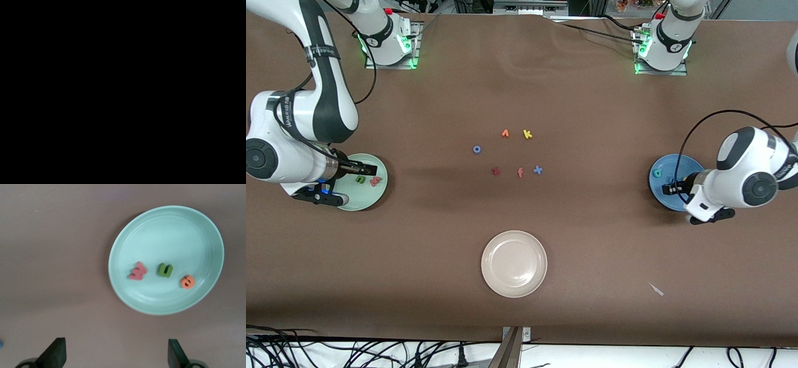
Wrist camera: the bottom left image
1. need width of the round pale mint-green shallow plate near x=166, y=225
19.7 cm
